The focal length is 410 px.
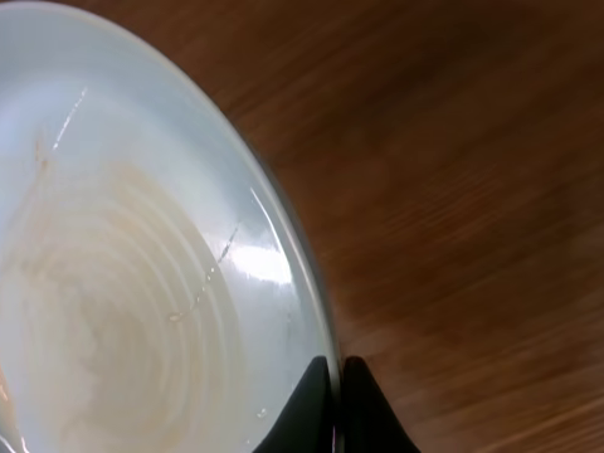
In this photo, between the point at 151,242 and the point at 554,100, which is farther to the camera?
the point at 554,100

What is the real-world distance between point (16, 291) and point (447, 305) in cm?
21.4

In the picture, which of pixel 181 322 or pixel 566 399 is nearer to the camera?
pixel 181 322

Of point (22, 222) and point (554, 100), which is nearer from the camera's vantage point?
point (22, 222)

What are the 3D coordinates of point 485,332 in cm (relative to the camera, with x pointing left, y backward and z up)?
(-11.2, -24.0, -6.5)

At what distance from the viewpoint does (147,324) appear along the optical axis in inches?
4.85

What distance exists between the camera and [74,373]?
0.143m

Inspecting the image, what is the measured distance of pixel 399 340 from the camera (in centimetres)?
25.7

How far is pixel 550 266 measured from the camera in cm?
22.8

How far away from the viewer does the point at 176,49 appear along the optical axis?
0.987ft

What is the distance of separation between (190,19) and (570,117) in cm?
26.0

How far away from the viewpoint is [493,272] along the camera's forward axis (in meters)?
0.238

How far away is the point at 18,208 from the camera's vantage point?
141 millimetres

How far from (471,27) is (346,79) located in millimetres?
82

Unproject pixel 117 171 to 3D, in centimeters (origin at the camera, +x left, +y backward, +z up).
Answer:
(5.0, -11.7, 1.5)

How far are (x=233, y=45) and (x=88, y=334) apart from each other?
0.221 m

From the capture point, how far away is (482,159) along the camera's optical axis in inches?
9.37

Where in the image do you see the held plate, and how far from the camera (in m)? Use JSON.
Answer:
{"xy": [101, 252], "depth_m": 0.127}
